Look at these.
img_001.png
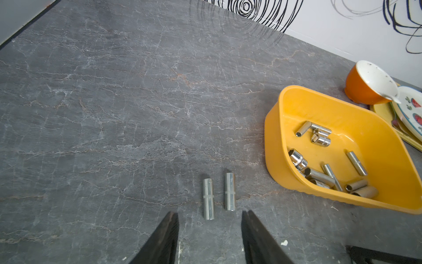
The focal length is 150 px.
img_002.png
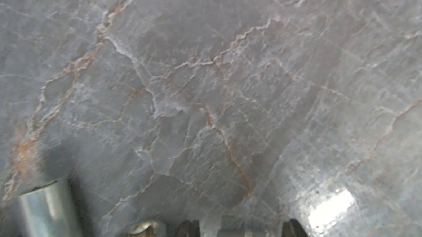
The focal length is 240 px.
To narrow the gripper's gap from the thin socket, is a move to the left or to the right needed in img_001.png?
Right

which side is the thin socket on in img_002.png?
Left

